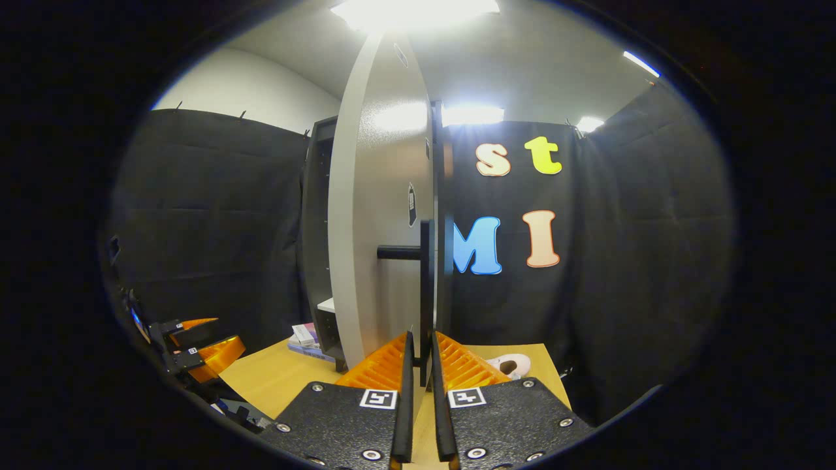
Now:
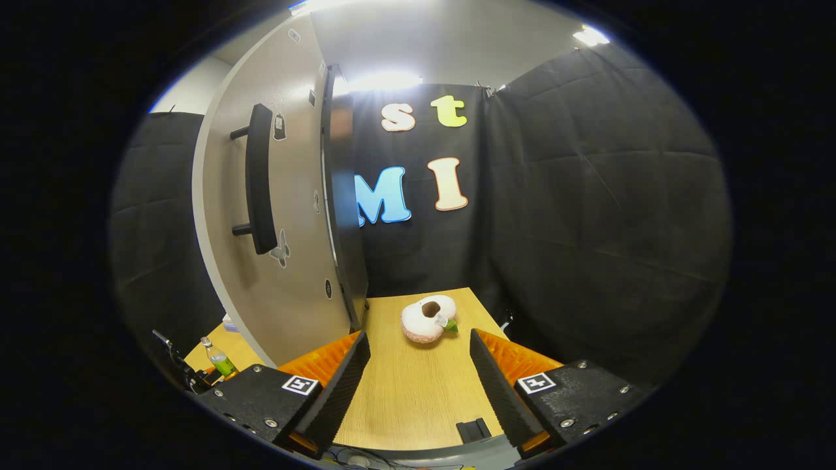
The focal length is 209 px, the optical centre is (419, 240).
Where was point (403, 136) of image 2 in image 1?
[498, 182]
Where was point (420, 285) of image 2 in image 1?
[496, 337]
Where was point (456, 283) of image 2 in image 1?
[532, 339]
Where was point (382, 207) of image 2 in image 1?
[473, 258]
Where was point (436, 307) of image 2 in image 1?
[513, 365]
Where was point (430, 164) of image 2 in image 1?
[525, 216]
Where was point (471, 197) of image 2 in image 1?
[563, 255]
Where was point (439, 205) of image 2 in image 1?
[530, 261]
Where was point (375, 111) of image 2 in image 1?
[469, 151]
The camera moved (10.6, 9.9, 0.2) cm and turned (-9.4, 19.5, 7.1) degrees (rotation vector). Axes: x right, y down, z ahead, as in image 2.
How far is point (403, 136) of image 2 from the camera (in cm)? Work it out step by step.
Match in image 1: (498, 182)
Lens distortion: too large to triangulate
Depth ≈ 96.9 cm
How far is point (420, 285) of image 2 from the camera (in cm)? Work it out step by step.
Match in image 1: (496, 337)
Lens distortion: too large to triangulate
Depth ≈ 103.6 cm
